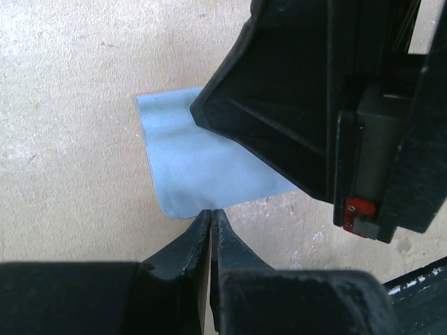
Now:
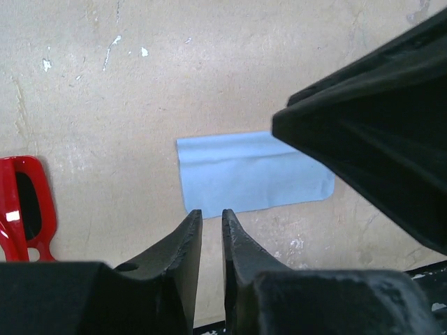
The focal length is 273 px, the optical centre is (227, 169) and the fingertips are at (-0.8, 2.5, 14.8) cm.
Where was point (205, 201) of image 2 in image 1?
[191, 190]
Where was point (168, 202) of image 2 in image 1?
[138, 195]
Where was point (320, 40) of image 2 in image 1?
out of view
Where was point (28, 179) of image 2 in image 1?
out of view
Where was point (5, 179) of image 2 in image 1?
out of view
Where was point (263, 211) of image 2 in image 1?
[275, 198]
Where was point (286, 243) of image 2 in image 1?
[307, 239]
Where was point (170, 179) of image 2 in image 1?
[131, 161]
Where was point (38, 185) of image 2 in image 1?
out of view
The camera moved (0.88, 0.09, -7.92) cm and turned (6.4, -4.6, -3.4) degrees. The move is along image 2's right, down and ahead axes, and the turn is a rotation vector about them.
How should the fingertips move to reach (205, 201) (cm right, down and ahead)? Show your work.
Match in image 1: (191, 190)
Lens distortion: small
With the camera's turn undone = (191, 190) rotated by (-6.4, 4.6, 3.4) degrees = (211, 219)
Disparity in y = 219 - 201 = 18 px
Pixels from centre = 219 - 169 = 50 px
Depth = (focal length * move down - pixels from centre * move ahead) / disparity = (273 * 0.09 - 50 * (-7.92)) / 18 = (24.57 - (-396)) / 18 = 420.57 / 18 = 23.4 cm
Right of the camera = (x - centre x) * depth / focal length = (205 - 227) * 23.4 / 273 = -1.9 cm
Down from the camera = (y - centre y) * depth / focal length = (201 - 169) * 23.4 / 273 = 2.7 cm
Offset = (right, down, depth) - fingertips = (-1.9, 2.7, 23.4) - (-0.8, 2.5, 14.8) = (-1.1, 0.2, 8.6) cm
Between the fingers? no
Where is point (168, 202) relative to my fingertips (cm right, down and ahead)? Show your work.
Match in image 1: (138, 195)
Lens distortion: small
With the camera's turn undone = (138, 195) rotated by (-6.4, 4.6, 3.4) degrees = (158, 221)
Disparity in y = 221 - 202 = 19 px
Pixels from centre = 221 - 169 = 52 px
Depth = (focal length * move down - pixels from centre * move ahead) / disparity = (273 * 0.09 - 52 * (-7.92)) / 19 = (24.57 - (-411.84)) / 19 = 436.41 / 19 = 23.0 cm
Right of the camera = (x - centre x) * depth / focal length = (168 - 227) * 23.0 / 273 = -5.0 cm
Down from the camera = (y - centre y) * depth / focal length = (202 - 169) * 23.0 / 273 = 2.8 cm
Offset = (right, down, depth) - fingertips = (-5.0, 2.8, 23.0) - (-0.8, 2.5, 14.8) = (-4.2, 0.3, 8.2) cm
Between the fingers? no
